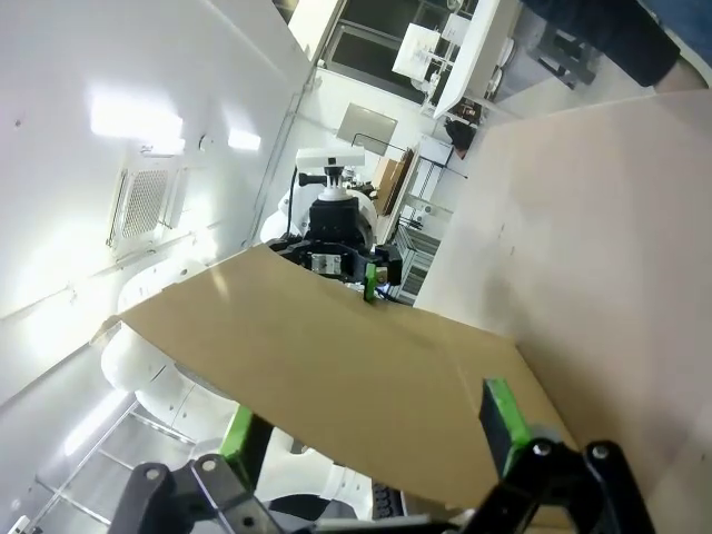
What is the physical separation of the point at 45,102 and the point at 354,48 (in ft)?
16.06

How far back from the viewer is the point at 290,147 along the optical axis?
5663 millimetres

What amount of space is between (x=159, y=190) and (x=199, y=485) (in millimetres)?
3153

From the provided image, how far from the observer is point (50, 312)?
1.95 metres

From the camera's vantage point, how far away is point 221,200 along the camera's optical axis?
4276 mm

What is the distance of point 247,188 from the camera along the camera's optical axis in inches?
197.63

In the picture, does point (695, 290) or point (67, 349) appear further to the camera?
point (67, 349)

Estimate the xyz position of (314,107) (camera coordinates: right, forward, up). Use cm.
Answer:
(-60.3, 551.8, 247.2)

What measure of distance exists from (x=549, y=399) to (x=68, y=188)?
94.96 inches

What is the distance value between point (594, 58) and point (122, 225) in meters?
3.24

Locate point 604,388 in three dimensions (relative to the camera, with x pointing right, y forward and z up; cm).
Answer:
(16.8, 22.6, -7.7)

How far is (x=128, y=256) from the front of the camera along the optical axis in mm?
2741

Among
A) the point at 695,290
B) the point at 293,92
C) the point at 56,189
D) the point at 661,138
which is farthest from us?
the point at 293,92

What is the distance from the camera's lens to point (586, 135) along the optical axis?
353 mm

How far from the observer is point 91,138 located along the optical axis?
6.052 feet

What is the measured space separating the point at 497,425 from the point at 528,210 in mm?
399

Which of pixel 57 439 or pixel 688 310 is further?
pixel 57 439

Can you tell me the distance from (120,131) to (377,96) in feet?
13.60

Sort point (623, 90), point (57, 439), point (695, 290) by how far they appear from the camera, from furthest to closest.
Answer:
point (57, 439), point (623, 90), point (695, 290)

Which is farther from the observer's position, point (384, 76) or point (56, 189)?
point (384, 76)

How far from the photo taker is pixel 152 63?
2.07 m

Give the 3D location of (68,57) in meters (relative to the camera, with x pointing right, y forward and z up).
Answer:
(-1.400, 1.375, 1.065)

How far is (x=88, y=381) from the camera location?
8.540 feet
